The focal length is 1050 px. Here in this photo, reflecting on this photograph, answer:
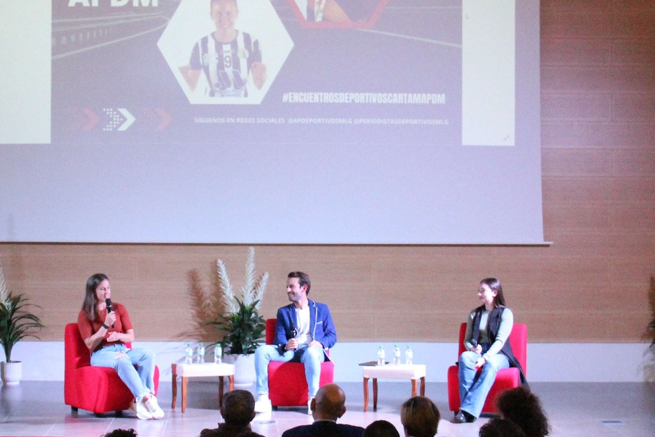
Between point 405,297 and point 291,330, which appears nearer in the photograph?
point 291,330

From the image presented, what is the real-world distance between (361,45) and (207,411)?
12.7 feet

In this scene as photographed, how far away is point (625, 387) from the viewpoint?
1046cm

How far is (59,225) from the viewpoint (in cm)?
1007

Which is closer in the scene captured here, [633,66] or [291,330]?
[291,330]

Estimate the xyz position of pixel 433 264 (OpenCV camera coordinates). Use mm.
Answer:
(1044, 464, 10612)

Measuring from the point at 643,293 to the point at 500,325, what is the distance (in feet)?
9.66

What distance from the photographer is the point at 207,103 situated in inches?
400

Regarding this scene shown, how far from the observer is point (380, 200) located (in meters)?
10.4

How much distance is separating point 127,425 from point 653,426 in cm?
407

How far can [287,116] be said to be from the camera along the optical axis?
10236 millimetres

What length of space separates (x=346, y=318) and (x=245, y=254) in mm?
1202

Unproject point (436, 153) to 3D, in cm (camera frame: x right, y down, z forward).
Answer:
(104, -62, 1034)

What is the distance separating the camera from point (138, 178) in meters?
10.1

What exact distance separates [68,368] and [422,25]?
15.6 ft

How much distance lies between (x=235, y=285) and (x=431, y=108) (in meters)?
2.56

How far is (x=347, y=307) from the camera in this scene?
10533mm

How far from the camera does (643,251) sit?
10935 mm

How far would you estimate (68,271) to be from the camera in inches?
402

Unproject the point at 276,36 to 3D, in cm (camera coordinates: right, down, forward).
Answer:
(-50, -175, 1024)
